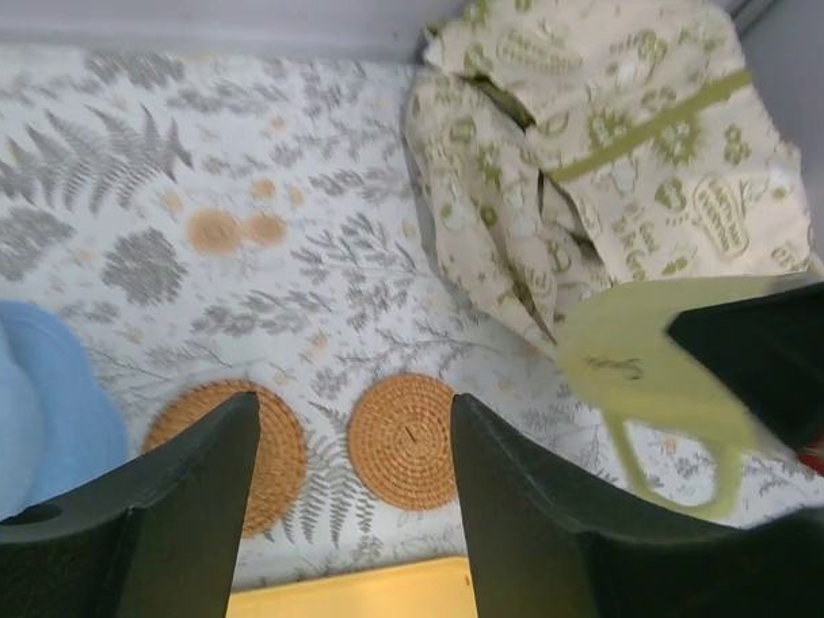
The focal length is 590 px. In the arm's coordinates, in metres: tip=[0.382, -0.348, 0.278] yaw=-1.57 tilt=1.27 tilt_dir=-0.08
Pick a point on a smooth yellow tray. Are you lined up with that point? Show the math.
Smooth yellow tray: at (399, 609)
Going straight down, the gripper lands at: (260, 507)
Error right in the picture: about 0.094 m
Error up in the picture: about -0.063 m
Picture right, in the arm's axes = (cos(yaw), sin(yaw)) = (cos(-1.57), sin(-1.57)) = (0.001, -1.000)
Picture up, in the arm's axes = (-sin(yaw), cos(yaw)) = (1.000, 0.001)
Move = error right * picture right + error up * picture up = 0.094 * (0.001, -1.000) + (-0.063) * (1.000, 0.001) = (-0.063, -0.094) m
Goal = tip + move = (0.382, -0.348) + (-0.063, -0.094) = (0.319, -0.442) m
Length of the move = sqrt((-0.063)^2 + (-0.094)^2) = 0.113 m
Lined up (within 0.02 m)? 0.113 >= 0.02, so no
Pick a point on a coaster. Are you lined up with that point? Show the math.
Coaster: at (399, 420)
Going straight down, the gripper lands at: (260, 507)
Error right in the picture: about 0.097 m
Error up in the picture: about 0.064 m
Picture right, in the arm's axes = (cos(yaw), sin(yaw)) = (cos(-1.57), sin(-1.57)) = (0.001, -1.000)
Picture up, in the arm's axes = (-sin(yaw), cos(yaw)) = (1.000, 0.001)
Move = error right * picture right + error up * picture up = 0.097 * (0.001, -1.000) + 0.064 * (1.000, 0.001) = (0.064, -0.097) m
Goal = tip + move = (0.382, -0.348) + (0.064, -0.097) = (0.446, -0.445) m
Length of the move = sqrt(0.064^2 + (-0.097)^2) = 0.116 m
Lined up (within 0.02 m)? 0.116 >= 0.02, so no
